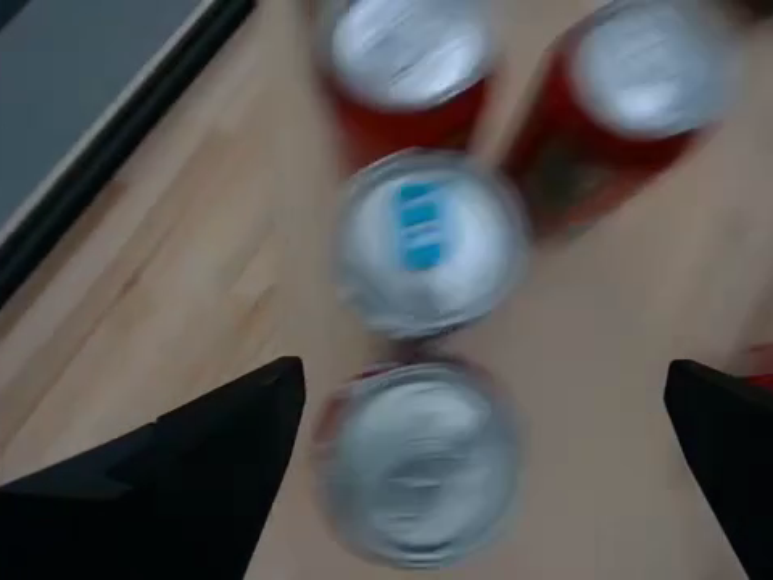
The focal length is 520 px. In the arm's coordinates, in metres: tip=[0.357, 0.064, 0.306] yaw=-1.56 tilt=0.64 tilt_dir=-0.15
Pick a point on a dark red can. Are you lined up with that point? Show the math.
Dark red can: at (414, 464)
Spot straight below the gripper: (462, 400)
Gap right in the picture ≈ -0.013 m
Gap up in the picture ≈ -0.018 m
Picture right, in the arm's axes = (cos(yaw), sin(yaw)) = (cos(-1.56), sin(-1.56)) = (0.011, -1.000)
Picture up, in the arm's axes = (-sin(yaw), cos(yaw)) = (1.000, 0.011)
Move = gap right × picture right + gap up × picture up = -0.013 × (0.011, -1.000) + (-0.018) × (1.000, 0.011) = (-0.018, 0.013) m
Target = tip + move = (0.357, 0.064) + (-0.018, 0.013) = (0.339, 0.077) m
Distance to move = √((-0.018)² + 0.013²) = 0.022 m
Lined up (within 0.02 m)? 0.022 ≥ 0.02, so no
